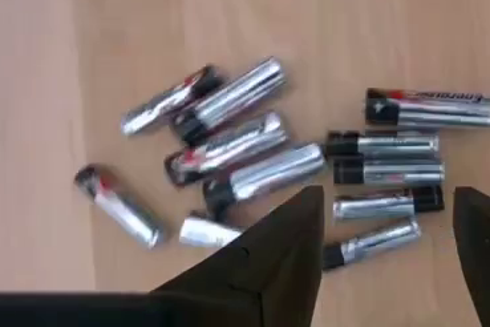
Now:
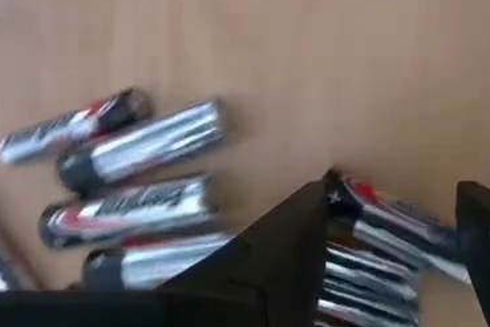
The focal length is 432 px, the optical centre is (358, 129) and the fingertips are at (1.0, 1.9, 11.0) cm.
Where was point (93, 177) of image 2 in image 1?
[200, 126]
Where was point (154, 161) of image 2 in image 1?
[241, 106]
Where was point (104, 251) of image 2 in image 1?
[213, 179]
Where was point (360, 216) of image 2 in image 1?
[398, 110]
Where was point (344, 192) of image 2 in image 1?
[384, 100]
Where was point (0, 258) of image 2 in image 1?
[135, 204]
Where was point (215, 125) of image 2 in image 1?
[278, 74]
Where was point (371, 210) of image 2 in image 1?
[405, 106]
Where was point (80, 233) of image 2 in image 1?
[197, 167]
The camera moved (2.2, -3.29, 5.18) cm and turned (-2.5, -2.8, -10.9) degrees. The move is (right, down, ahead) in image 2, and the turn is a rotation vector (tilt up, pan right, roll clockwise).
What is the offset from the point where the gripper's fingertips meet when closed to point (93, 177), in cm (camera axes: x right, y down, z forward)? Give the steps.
In image 1: (200, 126)
Lens distortion: small
With the camera's turn undone = (200, 126) rotated by (2.5, 2.8, 10.9) degrees = (228, 80)
Shift in x = 228 − 93 = 135 px
Pixels from centre = 228 − 358 = -130 px
Depth = (focal length × move right − pixels from centre × move ahead) / shift = (432 × 2.2 − (-130) × 5.18) / 135 = (950.4 − (-673.4)) / 135 = 1623.8 / 135 = 12.0 cm
Right of the camera = (x − centre x) × depth / focal length = (93 − 358) × 12.0 / 432 = -7.4 cm
Down from the camera = (y − centre y) × depth / focal length = (177 − 129) × 12.0 / 432 = 1.3 cm
Offset = (right, down, depth) − fingertips = (-7.4, 1.3, 12.0) − (1.0, 1.9, 11.0) = (-8.4, -0.6, 1.0) cm
Is that point where the fingertips would close? no
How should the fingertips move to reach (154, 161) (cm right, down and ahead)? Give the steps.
In image 1: (241, 106)
Lens distortion: small
With the camera's turn undone = (241, 106) rotated by (2.5, 2.8, 10.9) degrees = (271, 68)
Shift in x = 271 − 154 = 117 px
Pixels from centre = 271 − 358 = -87 px
Depth = (focal length × move right − pixels from centre × move ahead) / shift = (432 × 2.2 − (-87) × 5.18) / 117 = (950.4 − (-450.66)) / 117 = 1401.06 / 117 = 12.0 cm
Right of the camera = (x − centre x) × depth / focal length = (154 − 358) × 12.0 / 432 = -5.7 cm
Down from the camera = (y − centre y) × depth / focal length = (161 − 129) × 12.0 / 432 = 0.9 cm
Offset = (right, down, depth) − fingertips = (-5.7, 0.9, 12.0) − (1.0, 1.9, 11.0) = (-6.7, -1.0, 1.0) cm
Is that point where the fingertips would close? no
